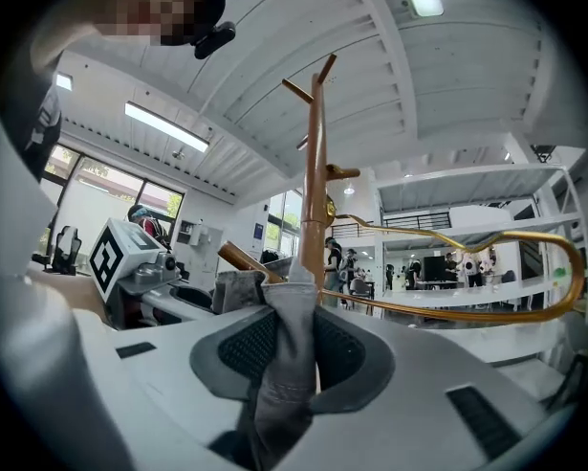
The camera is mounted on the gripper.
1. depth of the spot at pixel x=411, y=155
~1.217 m
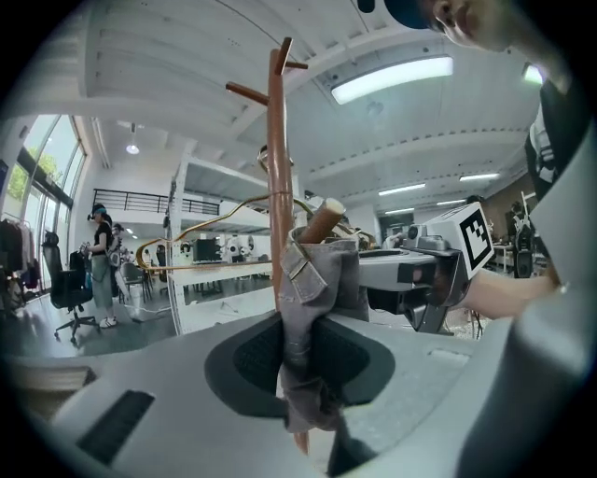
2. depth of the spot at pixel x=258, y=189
~1.463 m
